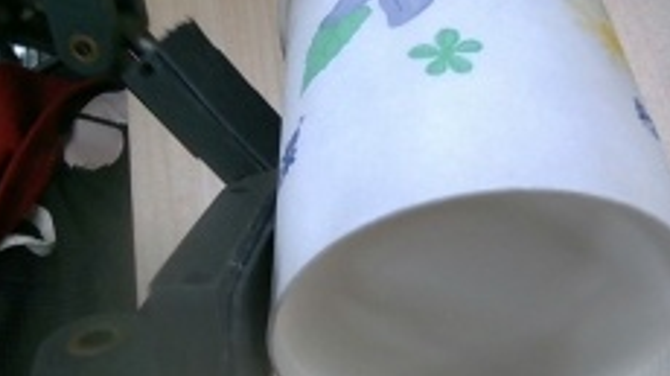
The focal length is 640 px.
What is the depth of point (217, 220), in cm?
7.5
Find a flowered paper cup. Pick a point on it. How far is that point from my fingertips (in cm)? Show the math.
Where the fingertips would meet: pixel (457, 213), depth: about 11.2 cm
Flowered paper cup: pixel (476, 164), depth: about 5.6 cm
Forward = object depth - fingertip depth = 5.6 - 11.2 = -5.6 cm
Right of the fingertips: about -0.3 cm
Down from the fingertips: about -0.8 cm
Total distance = sqrt(forward^2 + right^2 + down^2) = sqrt((-5.6)^2 + (-0.3)^2 + (-0.8)^2) = 5.7 cm
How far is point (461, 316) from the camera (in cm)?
6.6
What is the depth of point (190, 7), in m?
0.217
